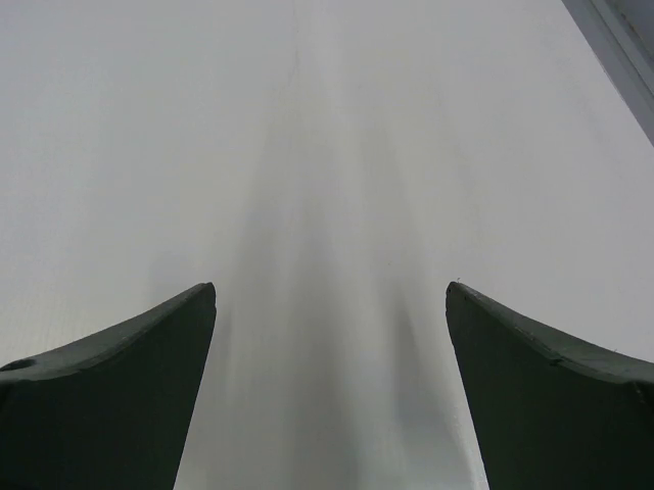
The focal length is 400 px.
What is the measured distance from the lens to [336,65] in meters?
0.302

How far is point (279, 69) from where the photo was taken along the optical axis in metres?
0.304

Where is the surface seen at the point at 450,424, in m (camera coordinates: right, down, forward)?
(0.054, 0.081, 0.182)

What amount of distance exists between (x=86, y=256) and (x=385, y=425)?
19.5 centimetres

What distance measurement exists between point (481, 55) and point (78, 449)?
331mm

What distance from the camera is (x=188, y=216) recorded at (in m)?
0.245

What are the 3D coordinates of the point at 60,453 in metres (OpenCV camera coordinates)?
(-0.046, 0.035, 0.067)

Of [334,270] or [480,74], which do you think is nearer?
[334,270]

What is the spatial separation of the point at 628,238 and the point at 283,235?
0.638 ft

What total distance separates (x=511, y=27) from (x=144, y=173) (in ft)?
0.980

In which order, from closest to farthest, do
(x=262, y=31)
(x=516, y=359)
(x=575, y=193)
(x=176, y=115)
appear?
(x=516, y=359), (x=575, y=193), (x=176, y=115), (x=262, y=31)

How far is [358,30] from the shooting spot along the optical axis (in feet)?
1.055

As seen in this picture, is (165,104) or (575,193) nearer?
(575,193)

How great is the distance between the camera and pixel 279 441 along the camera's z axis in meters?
0.183

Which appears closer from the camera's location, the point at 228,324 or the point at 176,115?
the point at 228,324

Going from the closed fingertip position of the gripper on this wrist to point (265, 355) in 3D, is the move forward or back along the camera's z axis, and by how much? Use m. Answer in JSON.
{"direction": "forward", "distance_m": 0.053}

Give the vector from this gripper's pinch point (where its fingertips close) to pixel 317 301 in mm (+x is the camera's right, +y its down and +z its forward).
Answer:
(-6, 12, 65)

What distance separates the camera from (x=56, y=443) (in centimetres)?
6.5

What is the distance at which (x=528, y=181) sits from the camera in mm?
242

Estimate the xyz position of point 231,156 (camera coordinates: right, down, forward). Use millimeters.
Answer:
(-67, -60, 266)

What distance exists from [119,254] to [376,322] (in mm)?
156

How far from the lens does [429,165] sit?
252 mm

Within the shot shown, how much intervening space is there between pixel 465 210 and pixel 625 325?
0.099 m

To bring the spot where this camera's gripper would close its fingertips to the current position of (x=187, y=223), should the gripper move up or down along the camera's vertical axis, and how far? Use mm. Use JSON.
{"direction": "up", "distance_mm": 32}

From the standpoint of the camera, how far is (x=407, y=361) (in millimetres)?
197

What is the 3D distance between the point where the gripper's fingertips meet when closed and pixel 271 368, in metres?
0.072

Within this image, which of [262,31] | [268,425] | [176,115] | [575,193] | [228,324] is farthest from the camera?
[262,31]
